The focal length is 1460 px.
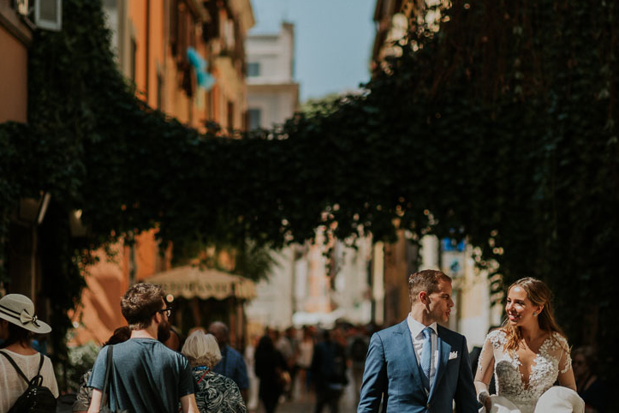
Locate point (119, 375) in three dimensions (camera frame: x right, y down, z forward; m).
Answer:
(-0.91, 0.81, 6.93)

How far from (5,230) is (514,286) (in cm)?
892

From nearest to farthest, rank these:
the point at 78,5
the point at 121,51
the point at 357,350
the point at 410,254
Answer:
the point at 78,5 → the point at 121,51 → the point at 357,350 → the point at 410,254

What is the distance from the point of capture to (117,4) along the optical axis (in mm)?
26034

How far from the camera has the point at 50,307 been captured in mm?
18822

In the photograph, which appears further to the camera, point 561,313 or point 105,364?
point 561,313

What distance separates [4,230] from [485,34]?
5918 mm

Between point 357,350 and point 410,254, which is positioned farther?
point 410,254

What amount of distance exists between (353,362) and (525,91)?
690 inches

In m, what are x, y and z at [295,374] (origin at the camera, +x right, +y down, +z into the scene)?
(-0.36, 4.44, 38.50)

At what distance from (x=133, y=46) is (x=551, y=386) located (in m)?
20.5

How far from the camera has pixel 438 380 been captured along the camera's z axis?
7.67 metres

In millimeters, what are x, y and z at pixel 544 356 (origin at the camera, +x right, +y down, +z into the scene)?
(1282, 821, 7925)

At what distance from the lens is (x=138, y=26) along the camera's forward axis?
28689 millimetres

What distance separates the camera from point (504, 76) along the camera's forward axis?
43.9 feet

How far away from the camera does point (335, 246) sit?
1869 cm

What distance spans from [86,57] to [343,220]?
3874 millimetres

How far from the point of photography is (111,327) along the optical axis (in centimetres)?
2486

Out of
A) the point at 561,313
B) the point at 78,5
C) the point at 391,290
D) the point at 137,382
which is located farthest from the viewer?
the point at 391,290

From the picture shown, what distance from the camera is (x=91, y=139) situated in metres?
17.4

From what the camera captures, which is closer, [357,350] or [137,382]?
[137,382]

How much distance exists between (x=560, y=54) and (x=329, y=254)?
452 cm

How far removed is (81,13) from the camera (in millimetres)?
18535
